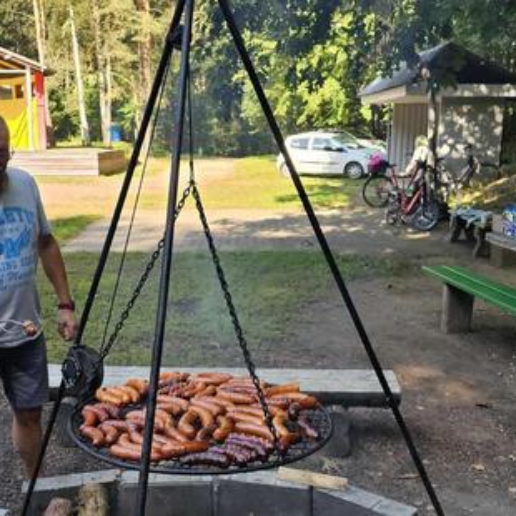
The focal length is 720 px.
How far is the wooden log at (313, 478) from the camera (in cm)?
295.5
